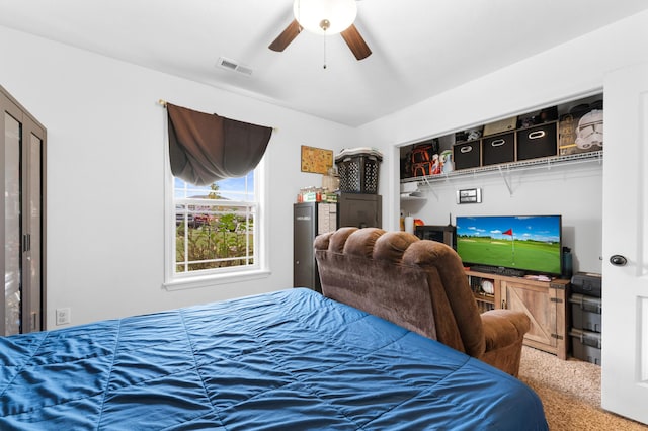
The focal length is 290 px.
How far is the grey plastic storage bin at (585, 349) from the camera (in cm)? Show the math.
Edge pixels: (572, 328), (600, 364)
Actual size ≈ 39.9 cm
Apparent size = √((600 − 572)² + (364 − 328)²) = 46 px
Distance from the camera = focal length × actual size / apparent size = 290 × 39.9 / 46 = 251.5 cm
